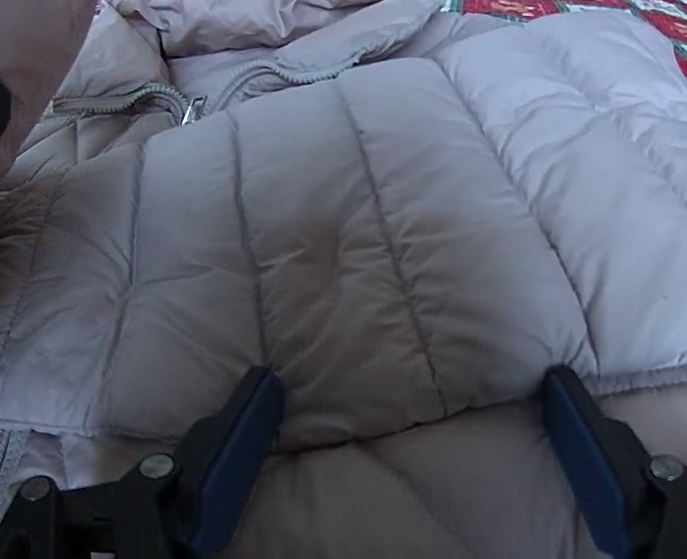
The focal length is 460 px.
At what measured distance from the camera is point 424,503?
3.69 inches

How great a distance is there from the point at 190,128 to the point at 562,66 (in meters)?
0.163

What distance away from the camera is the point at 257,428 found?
0.312 feet

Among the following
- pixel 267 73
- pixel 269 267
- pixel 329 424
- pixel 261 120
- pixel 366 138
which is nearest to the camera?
pixel 329 424

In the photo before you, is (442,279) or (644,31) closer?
(442,279)

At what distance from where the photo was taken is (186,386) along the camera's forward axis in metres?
0.114

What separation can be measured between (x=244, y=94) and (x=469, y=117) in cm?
14.3

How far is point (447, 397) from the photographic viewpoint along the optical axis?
108mm

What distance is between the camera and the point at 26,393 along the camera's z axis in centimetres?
11.4

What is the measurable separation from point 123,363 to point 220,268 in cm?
4.3

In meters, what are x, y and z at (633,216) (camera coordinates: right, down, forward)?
(0.083, -0.018, 0.112)

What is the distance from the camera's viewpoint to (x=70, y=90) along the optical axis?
244mm

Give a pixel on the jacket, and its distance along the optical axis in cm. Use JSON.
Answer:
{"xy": [391, 212], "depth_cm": 14.1}

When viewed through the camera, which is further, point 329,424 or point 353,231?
point 353,231

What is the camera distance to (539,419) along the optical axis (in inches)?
3.96

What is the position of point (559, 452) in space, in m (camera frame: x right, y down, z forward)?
(0.047, 0.039, 0.088)

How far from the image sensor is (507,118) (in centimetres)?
14.6

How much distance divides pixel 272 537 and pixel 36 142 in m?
0.293
